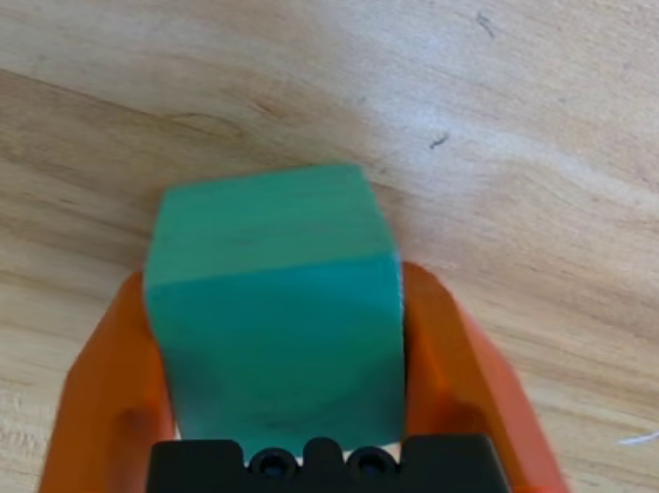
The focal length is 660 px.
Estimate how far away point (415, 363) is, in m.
0.11
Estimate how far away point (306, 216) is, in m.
0.12
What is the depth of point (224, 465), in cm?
7.8
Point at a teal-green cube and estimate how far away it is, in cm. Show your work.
Pixel: (275, 279)
Edge pixels: (151, 325), (399, 301)
Apparent span = sqrt((399 - 151)^2 + (325 - 301)^2) = 249 px
True span ≈ 4.1 cm
Depth = focal length * true span / apparent span = 660 * 4.1 / 249 = 10.9 cm
